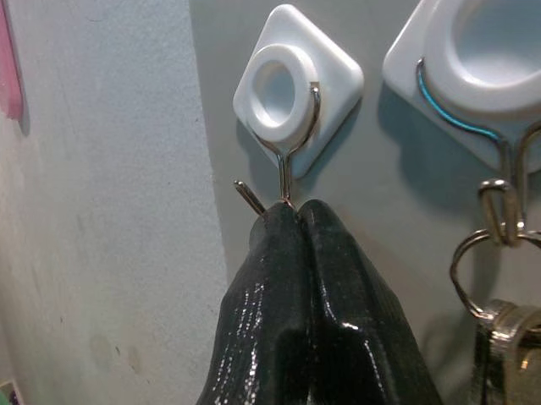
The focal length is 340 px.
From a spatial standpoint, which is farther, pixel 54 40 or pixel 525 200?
pixel 54 40

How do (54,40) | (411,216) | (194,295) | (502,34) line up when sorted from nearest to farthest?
(502,34), (411,216), (194,295), (54,40)

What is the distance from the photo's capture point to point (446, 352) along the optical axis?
8.3 cm

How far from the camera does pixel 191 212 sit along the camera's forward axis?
17.4 cm

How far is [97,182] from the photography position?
0.879ft

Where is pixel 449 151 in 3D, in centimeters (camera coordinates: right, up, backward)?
(4.1, 1.2, -7.9)

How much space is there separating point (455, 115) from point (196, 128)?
11.2cm

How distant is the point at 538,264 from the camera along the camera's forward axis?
69 mm

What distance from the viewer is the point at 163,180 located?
0.19 m

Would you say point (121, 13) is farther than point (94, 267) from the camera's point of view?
No

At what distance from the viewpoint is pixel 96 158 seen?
26.2 centimetres

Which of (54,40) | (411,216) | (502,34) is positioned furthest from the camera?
(54,40)

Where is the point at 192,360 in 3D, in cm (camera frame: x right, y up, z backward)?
(-4.7, -9.4, -20.5)

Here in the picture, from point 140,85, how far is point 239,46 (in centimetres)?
8.8

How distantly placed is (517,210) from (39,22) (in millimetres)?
383

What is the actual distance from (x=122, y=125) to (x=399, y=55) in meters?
0.18

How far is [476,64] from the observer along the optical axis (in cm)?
6.9

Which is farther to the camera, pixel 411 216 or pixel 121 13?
pixel 121 13

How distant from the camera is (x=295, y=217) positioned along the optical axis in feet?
0.32

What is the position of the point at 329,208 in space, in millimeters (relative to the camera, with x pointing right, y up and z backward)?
(17, -2, -101)

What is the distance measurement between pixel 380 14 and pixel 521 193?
52 millimetres

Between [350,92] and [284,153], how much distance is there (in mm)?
29

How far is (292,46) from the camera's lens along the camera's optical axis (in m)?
0.10
